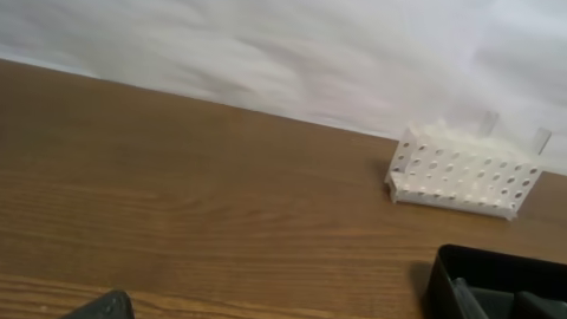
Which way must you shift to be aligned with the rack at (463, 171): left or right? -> right
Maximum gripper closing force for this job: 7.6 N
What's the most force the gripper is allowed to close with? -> The gripper may close with at most 7.6 N.
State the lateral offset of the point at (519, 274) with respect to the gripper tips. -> right by 193mm
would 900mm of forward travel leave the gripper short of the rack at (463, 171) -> no
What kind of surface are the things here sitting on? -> They are sitting on a brown surface with a wood grain look.
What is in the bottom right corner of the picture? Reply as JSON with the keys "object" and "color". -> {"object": "open container", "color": "black"}
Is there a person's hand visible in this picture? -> No, there isn't.
